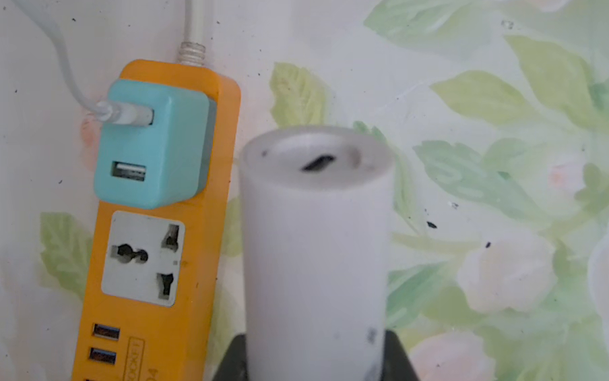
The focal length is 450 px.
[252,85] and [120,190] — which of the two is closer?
[120,190]

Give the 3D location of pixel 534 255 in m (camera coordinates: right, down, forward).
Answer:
(0.106, 0.026, 0.214)

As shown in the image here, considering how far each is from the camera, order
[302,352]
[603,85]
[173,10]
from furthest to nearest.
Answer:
[173,10] > [603,85] > [302,352]

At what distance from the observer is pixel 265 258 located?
74 millimetres

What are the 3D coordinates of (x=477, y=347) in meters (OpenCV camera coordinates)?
(0.080, 0.065, 0.221)

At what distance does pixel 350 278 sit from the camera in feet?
0.240

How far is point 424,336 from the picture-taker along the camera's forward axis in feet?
0.735

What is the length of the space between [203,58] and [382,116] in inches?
3.77

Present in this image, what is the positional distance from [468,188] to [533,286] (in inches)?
1.95

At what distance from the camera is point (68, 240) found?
248mm

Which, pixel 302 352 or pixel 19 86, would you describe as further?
pixel 19 86

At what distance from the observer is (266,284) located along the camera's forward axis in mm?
76

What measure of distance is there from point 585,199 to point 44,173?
27.0 centimetres

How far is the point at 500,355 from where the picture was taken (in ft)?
0.721

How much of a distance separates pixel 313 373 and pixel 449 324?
160 millimetres

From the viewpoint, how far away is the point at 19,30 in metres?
0.244

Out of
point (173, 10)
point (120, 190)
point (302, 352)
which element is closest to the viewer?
point (302, 352)

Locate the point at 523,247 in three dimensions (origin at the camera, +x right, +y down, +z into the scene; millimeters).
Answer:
(101, 23, 214)

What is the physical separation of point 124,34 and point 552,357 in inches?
10.04

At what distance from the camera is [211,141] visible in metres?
0.199

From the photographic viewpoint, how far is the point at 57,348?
25.3 centimetres

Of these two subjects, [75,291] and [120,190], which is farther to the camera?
[75,291]

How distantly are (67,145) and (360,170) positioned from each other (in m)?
0.219
